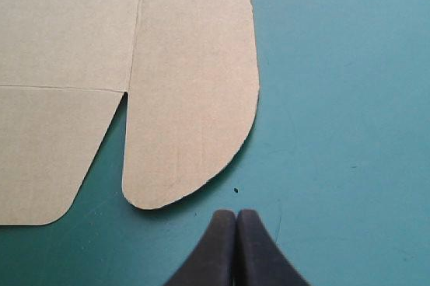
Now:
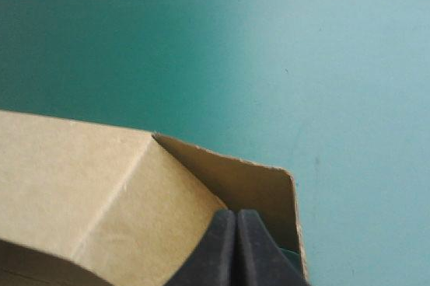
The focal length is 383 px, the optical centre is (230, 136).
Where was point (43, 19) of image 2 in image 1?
out of view
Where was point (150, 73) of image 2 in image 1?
out of view
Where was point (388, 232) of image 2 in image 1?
[314, 23]
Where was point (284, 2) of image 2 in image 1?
out of view
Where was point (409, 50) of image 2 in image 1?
out of view
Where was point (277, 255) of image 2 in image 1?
on the gripper
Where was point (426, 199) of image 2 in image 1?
out of view
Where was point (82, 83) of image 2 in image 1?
out of view
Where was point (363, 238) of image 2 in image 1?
[286, 30]
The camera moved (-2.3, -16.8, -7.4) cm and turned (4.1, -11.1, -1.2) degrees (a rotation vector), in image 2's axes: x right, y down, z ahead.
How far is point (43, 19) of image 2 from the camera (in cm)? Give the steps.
Match in image 1: out of view, so can't triangulate
Depth by eye ≈ 68.8 cm
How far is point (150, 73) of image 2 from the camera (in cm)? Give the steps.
Match in image 1: out of view, so can't triangulate
Depth by eye ≈ 56.9 cm
